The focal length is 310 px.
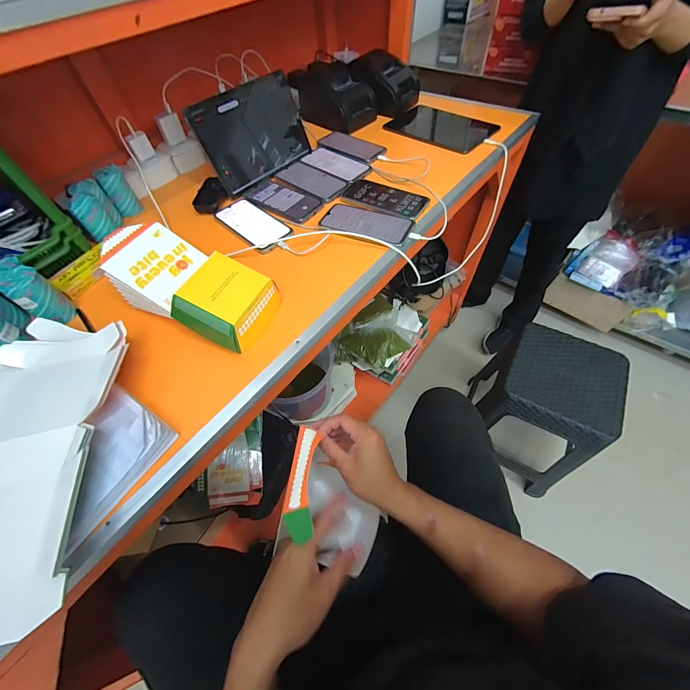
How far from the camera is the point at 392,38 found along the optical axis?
2.787ft

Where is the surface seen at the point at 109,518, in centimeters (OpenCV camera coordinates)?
(-25.3, 18.6, 32.9)

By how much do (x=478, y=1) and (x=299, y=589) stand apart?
2055 millimetres

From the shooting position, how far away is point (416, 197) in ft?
1.995

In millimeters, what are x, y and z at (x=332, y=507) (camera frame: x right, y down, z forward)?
(-15, 200, 377)

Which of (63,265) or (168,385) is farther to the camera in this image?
(63,265)

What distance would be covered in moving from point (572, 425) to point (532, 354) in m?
0.199

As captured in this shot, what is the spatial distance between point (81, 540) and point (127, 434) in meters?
0.104

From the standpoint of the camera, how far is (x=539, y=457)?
1.084m

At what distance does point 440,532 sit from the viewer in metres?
0.353

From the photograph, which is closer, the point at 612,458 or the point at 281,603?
the point at 281,603

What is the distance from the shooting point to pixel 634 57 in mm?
647

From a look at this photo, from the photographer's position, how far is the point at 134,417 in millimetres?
363

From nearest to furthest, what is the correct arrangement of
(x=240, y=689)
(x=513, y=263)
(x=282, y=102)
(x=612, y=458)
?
(x=240, y=689)
(x=282, y=102)
(x=612, y=458)
(x=513, y=263)

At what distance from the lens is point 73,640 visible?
1.333 feet

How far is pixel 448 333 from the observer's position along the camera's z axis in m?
1.431

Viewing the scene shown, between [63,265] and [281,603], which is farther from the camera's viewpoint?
[63,265]

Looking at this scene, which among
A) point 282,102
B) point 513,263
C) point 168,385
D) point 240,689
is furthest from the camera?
point 513,263

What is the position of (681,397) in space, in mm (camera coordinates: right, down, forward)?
(1333, 209, 1212)

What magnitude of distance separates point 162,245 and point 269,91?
1.488ft

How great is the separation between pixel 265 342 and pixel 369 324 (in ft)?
2.009

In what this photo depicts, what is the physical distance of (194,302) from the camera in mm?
396

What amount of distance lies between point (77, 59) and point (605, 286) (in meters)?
1.674
